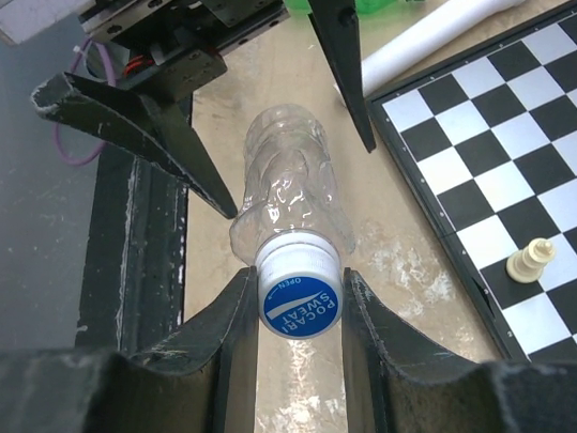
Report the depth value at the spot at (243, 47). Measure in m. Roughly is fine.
That's 0.50 m.

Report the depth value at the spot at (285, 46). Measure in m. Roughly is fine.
That's 0.48 m.

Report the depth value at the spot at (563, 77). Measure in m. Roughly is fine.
That's 0.36 m.

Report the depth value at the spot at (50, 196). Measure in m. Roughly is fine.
That's 0.49 m.

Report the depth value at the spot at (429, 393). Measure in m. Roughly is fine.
That's 0.03 m.

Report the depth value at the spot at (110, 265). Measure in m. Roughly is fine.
That's 0.44 m.

